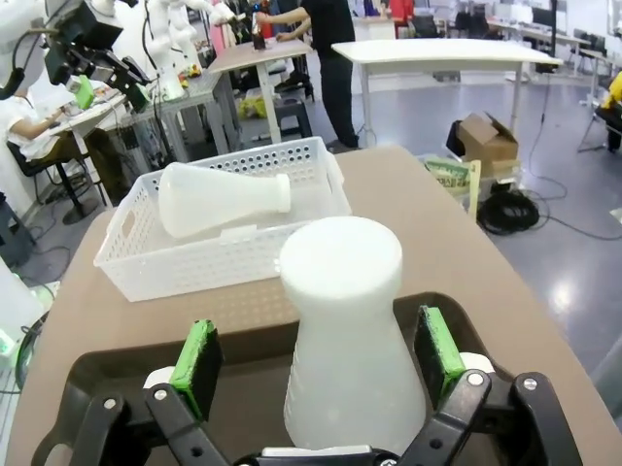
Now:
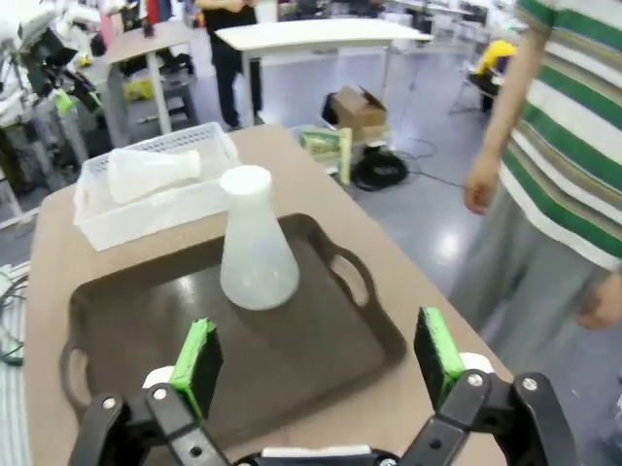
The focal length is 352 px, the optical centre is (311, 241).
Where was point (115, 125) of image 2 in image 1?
[222, 139]
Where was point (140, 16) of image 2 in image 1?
[253, 30]
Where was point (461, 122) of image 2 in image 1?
[589, 162]
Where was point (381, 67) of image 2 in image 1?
[507, 97]
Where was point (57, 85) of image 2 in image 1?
[82, 70]
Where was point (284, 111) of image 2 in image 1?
[404, 138]
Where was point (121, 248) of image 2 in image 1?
[163, 304]
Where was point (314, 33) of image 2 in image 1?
[439, 50]
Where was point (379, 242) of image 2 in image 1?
[554, 349]
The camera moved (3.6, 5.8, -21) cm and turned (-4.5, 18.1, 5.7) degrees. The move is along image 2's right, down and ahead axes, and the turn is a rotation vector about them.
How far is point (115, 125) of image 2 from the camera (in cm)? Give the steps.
Same point in image 1: (222, 139)
Lens distortion: too large to triangulate
Depth by eye ≈ 195.9 cm
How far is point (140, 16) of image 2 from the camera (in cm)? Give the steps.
Same point in image 1: (253, 30)
Lens distortion: too large to triangulate
Depth by eye ≈ 260.4 cm
